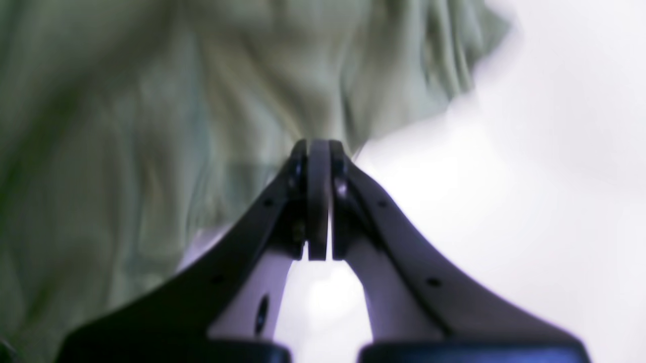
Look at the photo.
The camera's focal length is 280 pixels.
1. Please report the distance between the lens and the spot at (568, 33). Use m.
0.198m
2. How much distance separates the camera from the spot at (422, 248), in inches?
2.6in
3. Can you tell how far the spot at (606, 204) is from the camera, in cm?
22.6cm
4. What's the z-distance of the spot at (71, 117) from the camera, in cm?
17.9cm
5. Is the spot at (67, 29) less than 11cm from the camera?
No
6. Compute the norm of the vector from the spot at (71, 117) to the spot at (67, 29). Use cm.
5.4cm
